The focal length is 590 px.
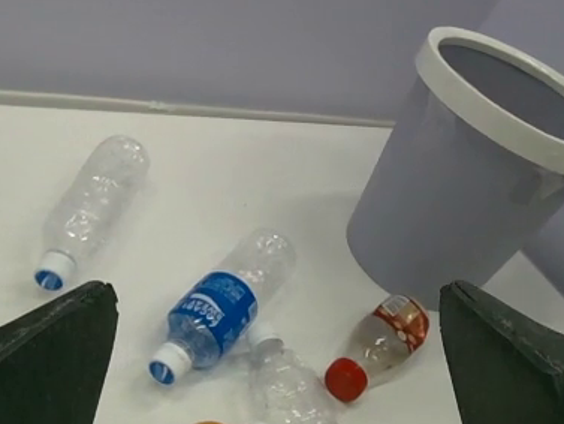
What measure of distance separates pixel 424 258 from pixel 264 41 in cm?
41.3

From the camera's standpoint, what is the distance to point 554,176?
1.880ft

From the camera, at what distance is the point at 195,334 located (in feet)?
1.682

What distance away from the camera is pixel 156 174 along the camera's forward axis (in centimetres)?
73.0

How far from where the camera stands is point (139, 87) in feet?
2.762

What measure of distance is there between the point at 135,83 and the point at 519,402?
2.653ft

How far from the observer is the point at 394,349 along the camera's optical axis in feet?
1.941

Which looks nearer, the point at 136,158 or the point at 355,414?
the point at 355,414

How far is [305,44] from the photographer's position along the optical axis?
915 mm

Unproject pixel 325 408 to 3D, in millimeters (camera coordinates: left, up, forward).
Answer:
(-40, -181, 536)

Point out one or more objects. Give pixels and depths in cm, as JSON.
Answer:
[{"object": "red-capped bottle", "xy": [379, 340], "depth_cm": 59.3}]

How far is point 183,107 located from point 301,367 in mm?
466

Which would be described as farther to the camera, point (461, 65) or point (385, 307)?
point (461, 65)

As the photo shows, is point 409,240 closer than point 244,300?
No

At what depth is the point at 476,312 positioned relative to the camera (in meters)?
0.115

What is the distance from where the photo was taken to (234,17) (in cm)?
82.5

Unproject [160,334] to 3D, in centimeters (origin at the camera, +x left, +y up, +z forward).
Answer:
(11.3, -11.5, 55.1)

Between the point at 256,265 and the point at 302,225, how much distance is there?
0.188m
